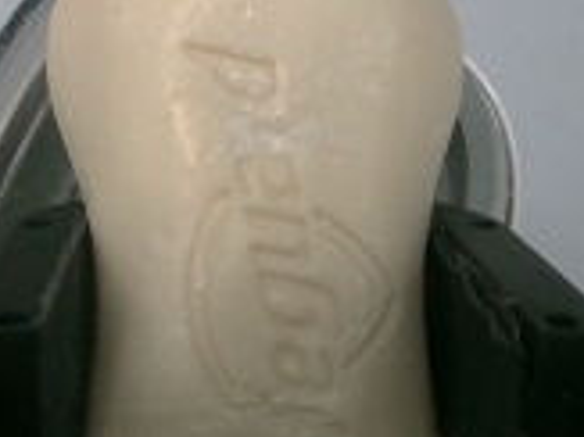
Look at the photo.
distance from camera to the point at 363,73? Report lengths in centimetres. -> 9.5 cm from the camera.
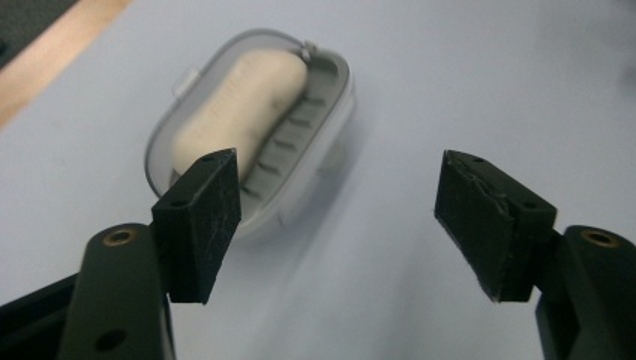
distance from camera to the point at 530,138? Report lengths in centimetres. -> 24.0 cm from the camera.
